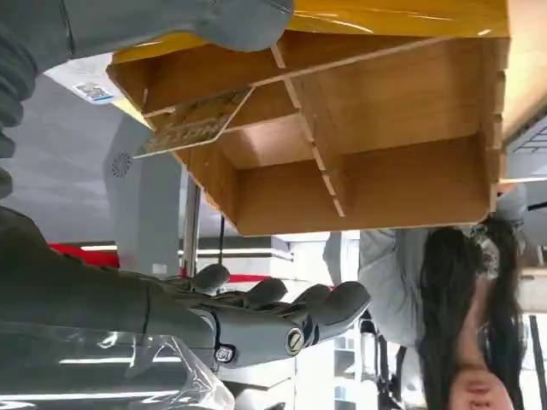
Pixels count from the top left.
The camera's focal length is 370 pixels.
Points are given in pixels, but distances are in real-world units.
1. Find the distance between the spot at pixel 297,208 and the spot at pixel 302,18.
6.3 in
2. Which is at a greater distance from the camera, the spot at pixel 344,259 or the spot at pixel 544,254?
the spot at pixel 344,259
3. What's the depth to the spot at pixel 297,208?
11.7 in
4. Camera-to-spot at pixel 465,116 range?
9.8 in
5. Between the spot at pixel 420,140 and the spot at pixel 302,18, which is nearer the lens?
the spot at pixel 302,18
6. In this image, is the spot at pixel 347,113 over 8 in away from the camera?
yes
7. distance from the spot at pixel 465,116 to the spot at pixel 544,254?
98.4 in
